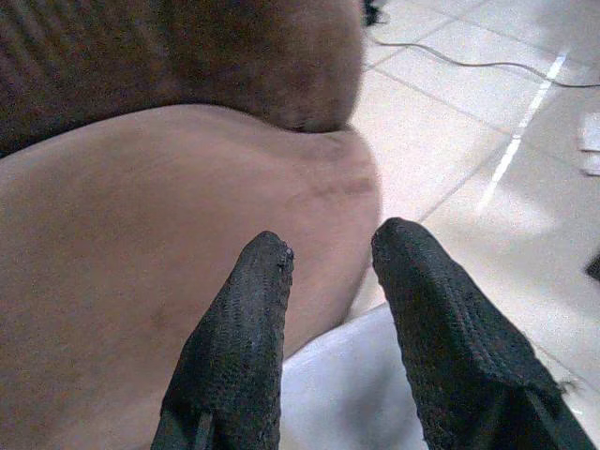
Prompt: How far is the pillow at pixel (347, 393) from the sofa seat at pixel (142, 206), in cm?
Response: About 33.4 centimetres.

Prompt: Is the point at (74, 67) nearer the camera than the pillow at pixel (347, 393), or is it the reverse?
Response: The pillow at pixel (347, 393).

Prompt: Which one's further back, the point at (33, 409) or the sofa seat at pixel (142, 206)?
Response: The sofa seat at pixel (142, 206).

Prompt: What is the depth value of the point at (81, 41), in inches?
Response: About 22.5 inches.

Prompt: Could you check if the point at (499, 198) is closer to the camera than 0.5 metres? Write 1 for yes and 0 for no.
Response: 0

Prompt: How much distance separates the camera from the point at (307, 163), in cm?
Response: About 56.3 centimetres.

